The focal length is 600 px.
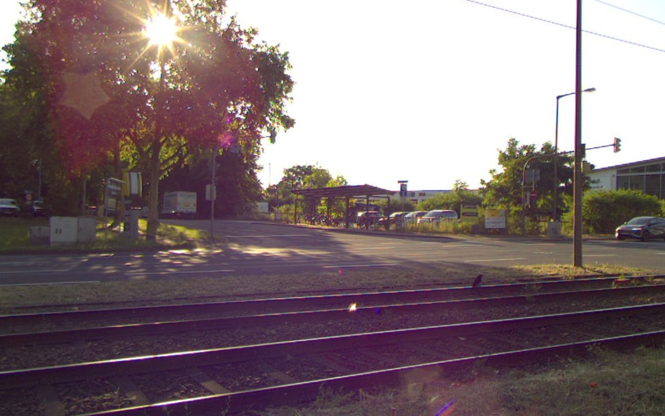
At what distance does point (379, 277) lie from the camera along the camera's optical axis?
42.7 feet

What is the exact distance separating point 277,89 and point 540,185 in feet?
66.9

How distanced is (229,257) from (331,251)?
541 cm

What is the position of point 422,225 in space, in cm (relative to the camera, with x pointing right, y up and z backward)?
(667, -124, -4563)

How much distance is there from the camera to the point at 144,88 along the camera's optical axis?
39087 millimetres

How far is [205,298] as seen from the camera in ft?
33.5

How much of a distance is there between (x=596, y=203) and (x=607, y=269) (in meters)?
37.4

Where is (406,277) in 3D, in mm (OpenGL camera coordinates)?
(1596, -1469, -13327)

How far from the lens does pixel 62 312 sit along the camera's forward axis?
852cm

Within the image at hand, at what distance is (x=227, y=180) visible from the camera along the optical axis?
249ft

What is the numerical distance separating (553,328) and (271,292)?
4.93m

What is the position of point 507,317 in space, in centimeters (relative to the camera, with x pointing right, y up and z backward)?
(248, -149, -874)

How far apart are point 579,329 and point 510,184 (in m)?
41.8

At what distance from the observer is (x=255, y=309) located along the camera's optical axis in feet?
31.7

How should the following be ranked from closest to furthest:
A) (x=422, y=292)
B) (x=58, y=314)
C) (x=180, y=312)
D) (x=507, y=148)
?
(x=58, y=314) → (x=180, y=312) → (x=422, y=292) → (x=507, y=148)

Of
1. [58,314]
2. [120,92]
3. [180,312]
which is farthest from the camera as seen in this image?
[120,92]

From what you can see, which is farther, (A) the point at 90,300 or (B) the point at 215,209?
(B) the point at 215,209

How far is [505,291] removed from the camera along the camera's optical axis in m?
11.4

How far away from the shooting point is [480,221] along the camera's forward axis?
45.0m

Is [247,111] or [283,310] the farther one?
[247,111]

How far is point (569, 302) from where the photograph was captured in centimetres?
1095

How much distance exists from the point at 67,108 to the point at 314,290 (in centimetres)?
2127

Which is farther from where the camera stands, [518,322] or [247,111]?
[247,111]
